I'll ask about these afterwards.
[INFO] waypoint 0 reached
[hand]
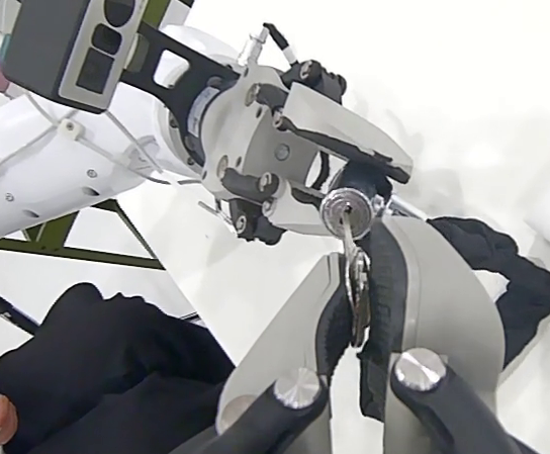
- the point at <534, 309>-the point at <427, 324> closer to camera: point at <427, 324>
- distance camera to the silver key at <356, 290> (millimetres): 115
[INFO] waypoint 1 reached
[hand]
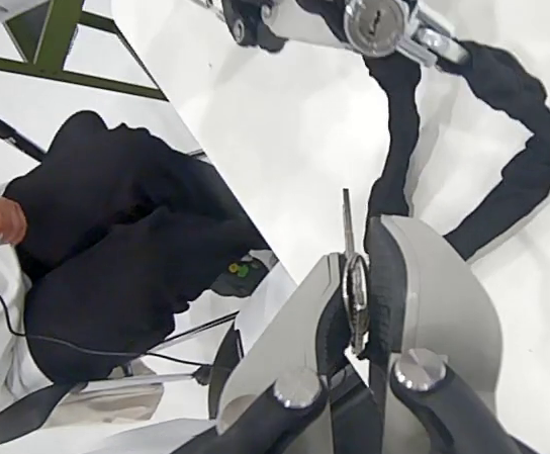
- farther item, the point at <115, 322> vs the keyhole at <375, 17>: point at <115, 322>
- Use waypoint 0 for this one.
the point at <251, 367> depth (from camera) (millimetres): 97
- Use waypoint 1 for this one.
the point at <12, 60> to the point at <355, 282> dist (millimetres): 1069
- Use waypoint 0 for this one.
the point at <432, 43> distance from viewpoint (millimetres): 354
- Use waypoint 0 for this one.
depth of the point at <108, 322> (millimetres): 813
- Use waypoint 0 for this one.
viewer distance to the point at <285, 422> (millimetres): 78
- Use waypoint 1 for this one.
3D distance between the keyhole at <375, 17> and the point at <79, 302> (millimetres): 775
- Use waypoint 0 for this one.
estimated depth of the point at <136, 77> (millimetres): 281
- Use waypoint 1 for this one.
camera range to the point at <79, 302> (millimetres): 830
